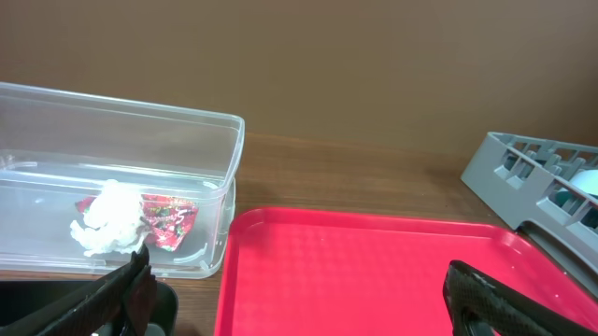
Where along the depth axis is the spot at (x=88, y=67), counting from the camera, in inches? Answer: Depth: 20.9 in.
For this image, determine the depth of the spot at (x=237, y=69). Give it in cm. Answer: About 56.1 cm from the camera.
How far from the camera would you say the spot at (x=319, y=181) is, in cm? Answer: Maybe 49.3 cm.
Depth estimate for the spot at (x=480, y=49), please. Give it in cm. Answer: The depth is 59.5 cm.
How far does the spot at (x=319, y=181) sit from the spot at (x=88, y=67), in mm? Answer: I get 453 mm.
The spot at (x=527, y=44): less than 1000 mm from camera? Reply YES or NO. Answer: YES
